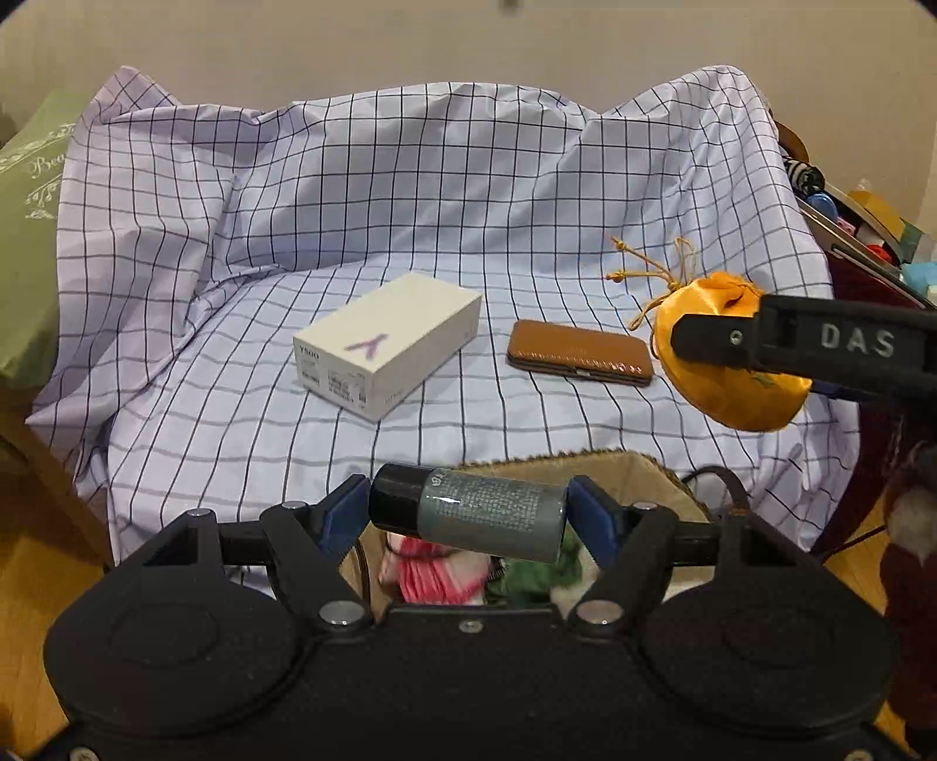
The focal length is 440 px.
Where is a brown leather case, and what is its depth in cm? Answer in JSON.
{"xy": [580, 351], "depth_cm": 44.4}
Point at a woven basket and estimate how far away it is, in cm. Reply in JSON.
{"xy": [638, 468], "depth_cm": 32.6}
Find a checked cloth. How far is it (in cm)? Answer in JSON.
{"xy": [409, 193], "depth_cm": 59.0}
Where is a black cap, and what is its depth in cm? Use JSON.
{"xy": [398, 499], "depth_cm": 13.6}
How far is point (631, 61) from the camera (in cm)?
53.5
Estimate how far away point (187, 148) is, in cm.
47.3
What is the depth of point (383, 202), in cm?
58.3
